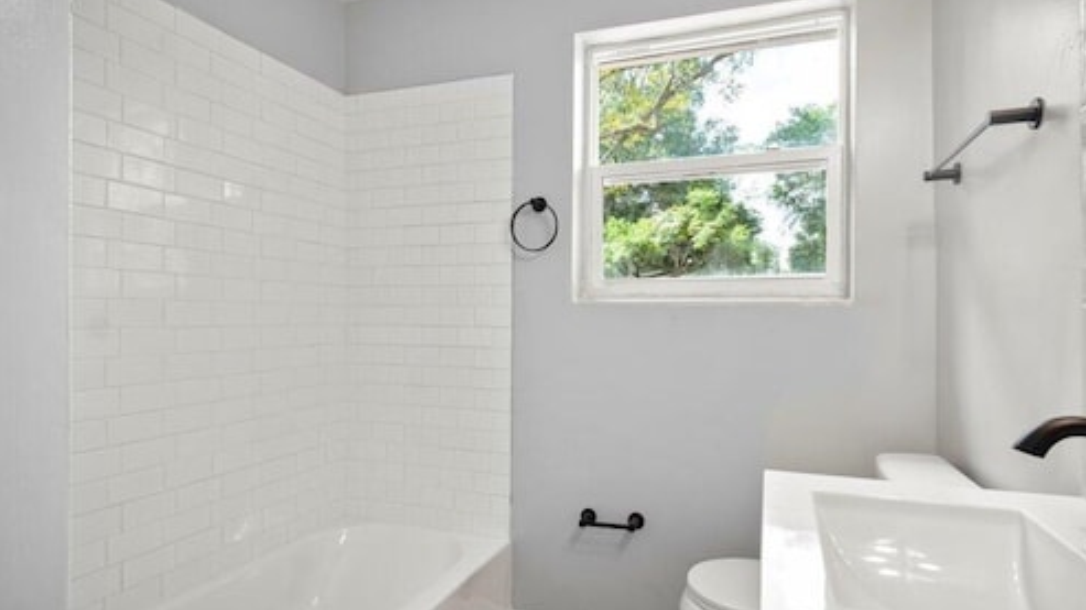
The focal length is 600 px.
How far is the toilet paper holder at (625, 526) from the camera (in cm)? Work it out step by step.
Edges: (578, 518), (645, 524)
Real span ≈ 24.1 cm
Span in pixels = sqrt((645 - 578)^2 + (524 - 518)^2) = 67 px
Distance from the camera = focal length * real span / span in pixels = 600 * 24.1 / 67 = 215.8 cm
